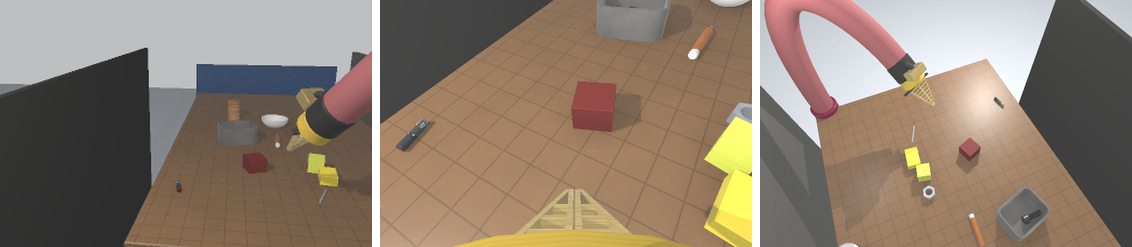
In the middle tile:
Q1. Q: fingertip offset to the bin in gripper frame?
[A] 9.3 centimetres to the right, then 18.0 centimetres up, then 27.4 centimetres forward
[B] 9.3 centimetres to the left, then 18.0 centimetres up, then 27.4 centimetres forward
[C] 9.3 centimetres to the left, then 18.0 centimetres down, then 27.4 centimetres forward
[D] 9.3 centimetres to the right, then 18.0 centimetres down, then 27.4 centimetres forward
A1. A

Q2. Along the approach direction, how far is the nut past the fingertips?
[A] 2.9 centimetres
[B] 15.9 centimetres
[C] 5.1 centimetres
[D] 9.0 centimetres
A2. B

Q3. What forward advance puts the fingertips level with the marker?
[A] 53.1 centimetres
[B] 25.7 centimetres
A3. B

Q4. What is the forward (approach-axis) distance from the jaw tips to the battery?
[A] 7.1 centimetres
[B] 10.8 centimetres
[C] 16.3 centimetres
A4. C

